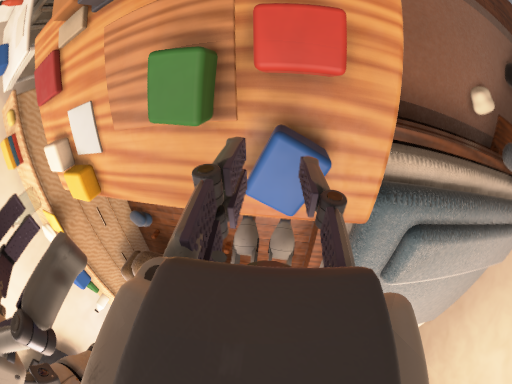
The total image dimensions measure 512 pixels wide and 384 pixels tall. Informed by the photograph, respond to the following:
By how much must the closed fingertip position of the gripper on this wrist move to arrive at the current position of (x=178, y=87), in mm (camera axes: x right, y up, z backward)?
(-110, 124, -78)

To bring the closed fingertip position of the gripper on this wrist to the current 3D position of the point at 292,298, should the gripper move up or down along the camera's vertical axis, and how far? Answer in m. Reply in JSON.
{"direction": "down", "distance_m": 0.022}

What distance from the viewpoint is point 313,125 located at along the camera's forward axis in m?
0.270

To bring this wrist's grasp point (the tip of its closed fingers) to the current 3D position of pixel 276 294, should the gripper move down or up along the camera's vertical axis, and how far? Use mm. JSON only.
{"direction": "down", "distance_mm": 22}

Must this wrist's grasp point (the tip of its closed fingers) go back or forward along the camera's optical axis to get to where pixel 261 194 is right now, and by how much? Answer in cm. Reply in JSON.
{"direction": "forward", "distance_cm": 14.6}

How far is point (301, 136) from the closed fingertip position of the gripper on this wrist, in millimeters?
158

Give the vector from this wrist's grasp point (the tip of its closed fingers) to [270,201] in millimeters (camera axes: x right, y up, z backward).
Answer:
(10, -24, -150)

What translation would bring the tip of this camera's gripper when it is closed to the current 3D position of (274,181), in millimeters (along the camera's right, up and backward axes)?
(14, 4, -132)

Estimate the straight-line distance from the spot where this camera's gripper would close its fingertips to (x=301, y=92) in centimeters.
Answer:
18.4

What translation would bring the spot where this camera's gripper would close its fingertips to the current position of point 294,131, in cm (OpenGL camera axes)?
(4.4, 7.7, -13.5)

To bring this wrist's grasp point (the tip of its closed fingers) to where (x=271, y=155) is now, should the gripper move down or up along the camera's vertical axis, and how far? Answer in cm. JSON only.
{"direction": "up", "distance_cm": 3.7}

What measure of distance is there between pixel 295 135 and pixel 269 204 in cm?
10.6

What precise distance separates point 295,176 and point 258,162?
0.174ft

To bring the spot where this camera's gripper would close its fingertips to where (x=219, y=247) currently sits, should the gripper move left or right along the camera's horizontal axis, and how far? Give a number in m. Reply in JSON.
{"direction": "left", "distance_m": 0.031}

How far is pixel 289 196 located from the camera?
0.893 feet

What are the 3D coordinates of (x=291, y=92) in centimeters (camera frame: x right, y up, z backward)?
(5.1, 14.3, -25.0)

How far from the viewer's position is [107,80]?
0.264m

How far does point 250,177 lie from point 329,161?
0.363 feet

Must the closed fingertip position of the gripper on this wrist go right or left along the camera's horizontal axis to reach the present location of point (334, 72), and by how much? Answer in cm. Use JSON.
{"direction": "right", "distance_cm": 7.8}

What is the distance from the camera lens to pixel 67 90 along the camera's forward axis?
0.281m
